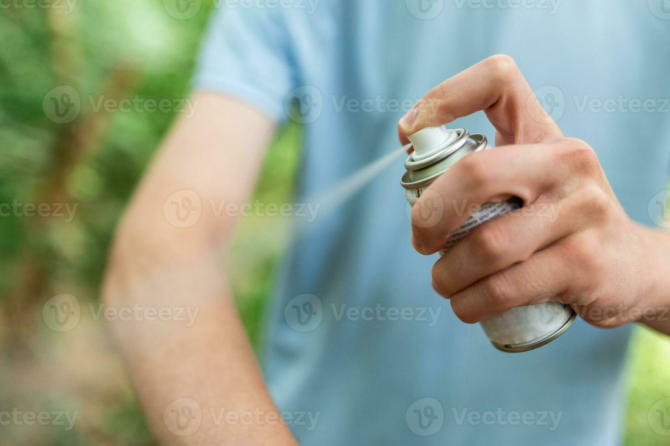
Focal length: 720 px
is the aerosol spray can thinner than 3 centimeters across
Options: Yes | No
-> No
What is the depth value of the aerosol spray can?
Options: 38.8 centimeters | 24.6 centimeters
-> 38.8 centimeters
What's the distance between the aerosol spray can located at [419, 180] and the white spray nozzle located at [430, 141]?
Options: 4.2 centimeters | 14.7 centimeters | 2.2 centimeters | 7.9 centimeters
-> 2.2 centimeters
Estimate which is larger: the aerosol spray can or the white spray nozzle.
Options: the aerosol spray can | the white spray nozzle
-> the aerosol spray can
